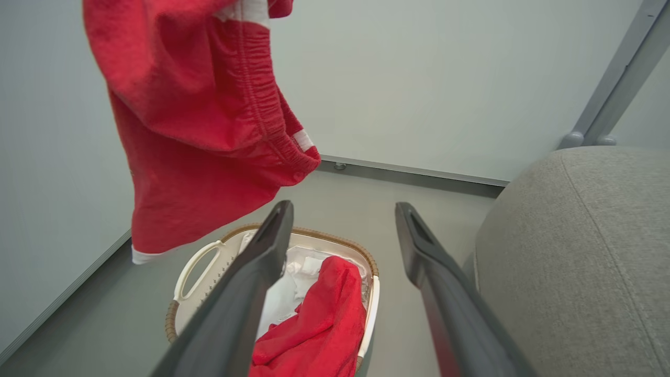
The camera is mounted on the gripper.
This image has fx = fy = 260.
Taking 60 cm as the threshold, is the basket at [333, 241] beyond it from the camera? no
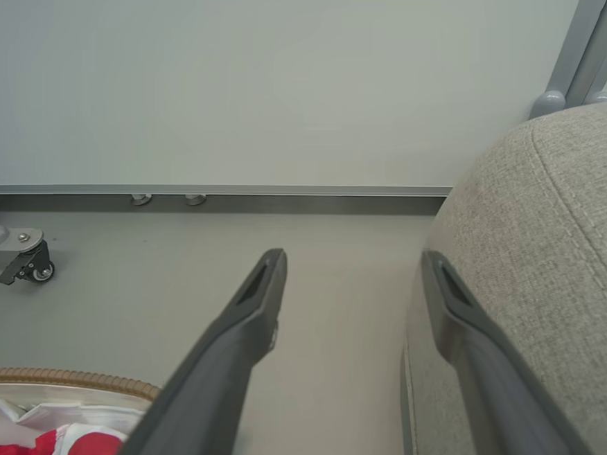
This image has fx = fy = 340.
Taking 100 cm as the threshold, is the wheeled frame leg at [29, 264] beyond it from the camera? no
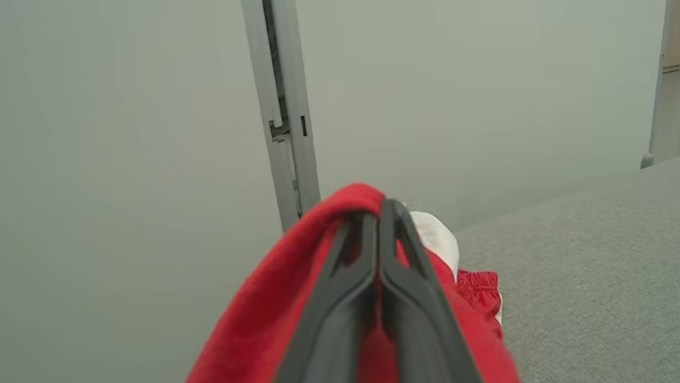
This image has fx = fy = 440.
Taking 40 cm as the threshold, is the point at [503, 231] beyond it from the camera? yes
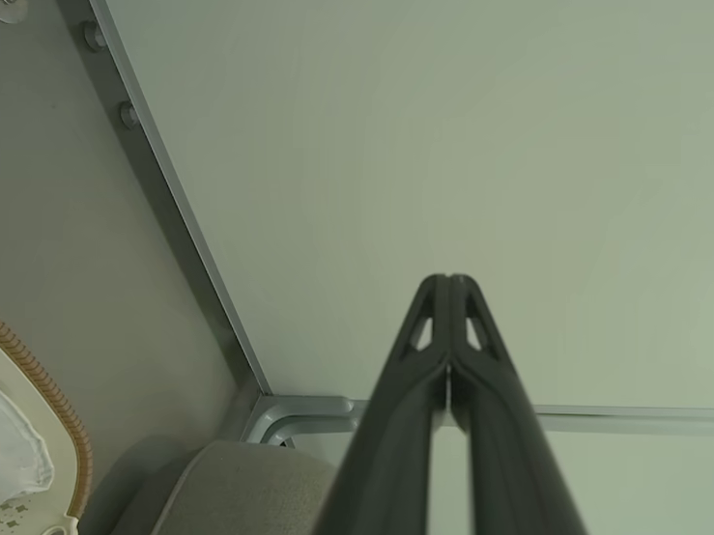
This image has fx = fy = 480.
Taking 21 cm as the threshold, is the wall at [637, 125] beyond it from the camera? yes
